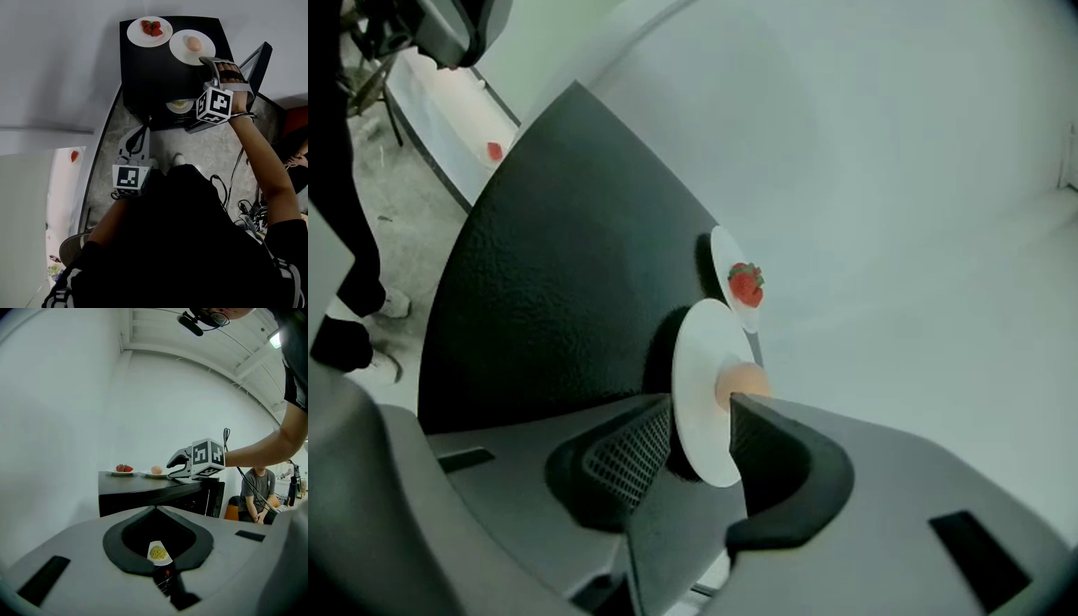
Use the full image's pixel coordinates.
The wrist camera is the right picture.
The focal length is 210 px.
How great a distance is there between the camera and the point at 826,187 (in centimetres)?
44.8

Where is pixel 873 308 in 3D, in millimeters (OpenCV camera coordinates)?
(566, 9, 530)

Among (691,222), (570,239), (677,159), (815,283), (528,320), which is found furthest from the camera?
(815,283)

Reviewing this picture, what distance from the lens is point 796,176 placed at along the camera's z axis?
44.6 cm

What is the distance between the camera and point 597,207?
113 mm

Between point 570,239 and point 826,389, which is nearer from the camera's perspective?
point 570,239

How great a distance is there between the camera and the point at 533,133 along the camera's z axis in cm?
7.6

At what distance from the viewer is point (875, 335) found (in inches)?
19.59

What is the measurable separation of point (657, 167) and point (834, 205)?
546 mm

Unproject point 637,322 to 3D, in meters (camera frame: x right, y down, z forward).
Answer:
(-0.033, 0.009, 0.122)

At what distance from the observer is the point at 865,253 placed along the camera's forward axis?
0.566 metres

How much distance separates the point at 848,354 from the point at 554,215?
2.328 ft

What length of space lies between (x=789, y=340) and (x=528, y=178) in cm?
73.0

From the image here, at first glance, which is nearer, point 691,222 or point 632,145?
point 632,145

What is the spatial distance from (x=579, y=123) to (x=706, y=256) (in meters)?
0.179

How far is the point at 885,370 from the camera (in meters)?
0.436

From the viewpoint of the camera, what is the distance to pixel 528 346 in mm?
69
